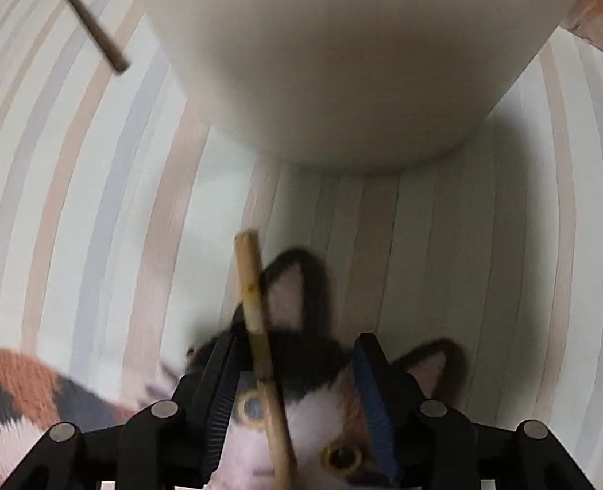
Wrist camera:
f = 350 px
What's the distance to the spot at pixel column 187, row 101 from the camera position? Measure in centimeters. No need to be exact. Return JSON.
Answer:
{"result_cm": 17}
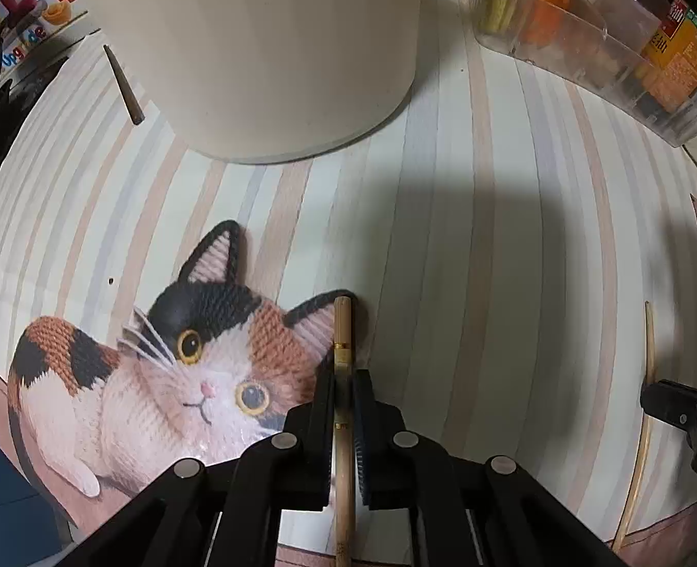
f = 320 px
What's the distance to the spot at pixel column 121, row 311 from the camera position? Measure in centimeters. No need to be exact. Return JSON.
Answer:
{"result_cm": 14}
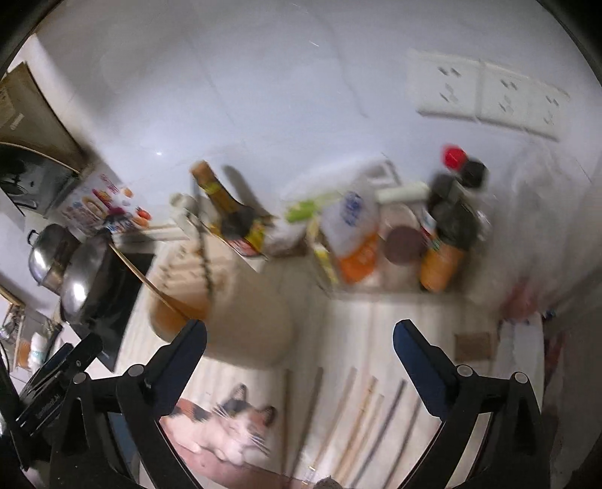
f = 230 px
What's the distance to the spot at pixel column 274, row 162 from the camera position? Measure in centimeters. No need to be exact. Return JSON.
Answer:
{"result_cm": 36}
